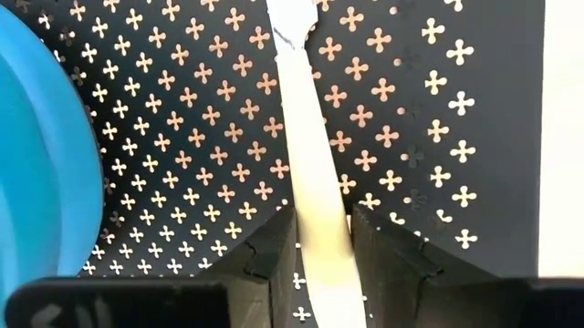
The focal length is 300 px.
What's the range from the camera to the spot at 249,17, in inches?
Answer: around 4.1 inches
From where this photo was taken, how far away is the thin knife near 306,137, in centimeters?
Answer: around 10.5 centimeters
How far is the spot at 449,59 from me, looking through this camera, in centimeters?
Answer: around 9.4 centimeters
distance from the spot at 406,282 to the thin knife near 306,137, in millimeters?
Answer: around 58 millimeters
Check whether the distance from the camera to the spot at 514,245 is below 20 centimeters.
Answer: yes
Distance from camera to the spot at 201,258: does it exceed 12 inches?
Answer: no
